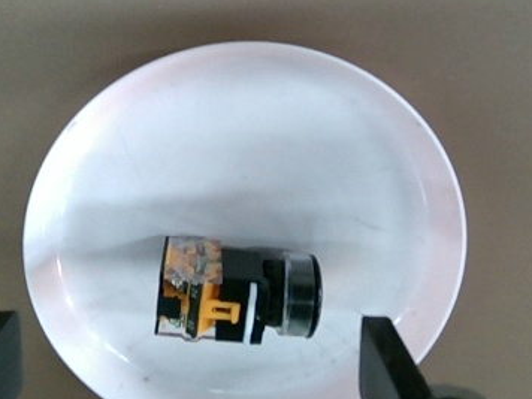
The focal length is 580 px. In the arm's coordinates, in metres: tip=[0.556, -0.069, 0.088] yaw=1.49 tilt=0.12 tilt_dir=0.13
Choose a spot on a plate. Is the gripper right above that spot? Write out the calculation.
Plate: at (245, 145)
Going straight down, the gripper lands at: (201, 207)
Offset right in the image ≈ 0.019 m
Offset up in the image ≈ 0.028 m
Image right, in the arm's axes = (cos(yaw), sin(yaw)) = (cos(1.49), sin(1.49)) = (0.081, 0.997)
Image up, in the arm's axes = (-sin(yaw), cos(yaw)) = (-0.997, 0.081)
Move = offset right × image right + offset up × image up = 0.019 × (0.081, 0.997) + 0.028 × (-0.997, 0.081) = (-0.026, 0.021) m
Target = tip + move = (0.556, -0.069) + (-0.026, 0.021) = (0.530, -0.048) m
Distance to move = √((-0.026)² + 0.021²) = 0.033 m
Lined up (within 0.02 m)? 0.033 ≥ 0.02, so no
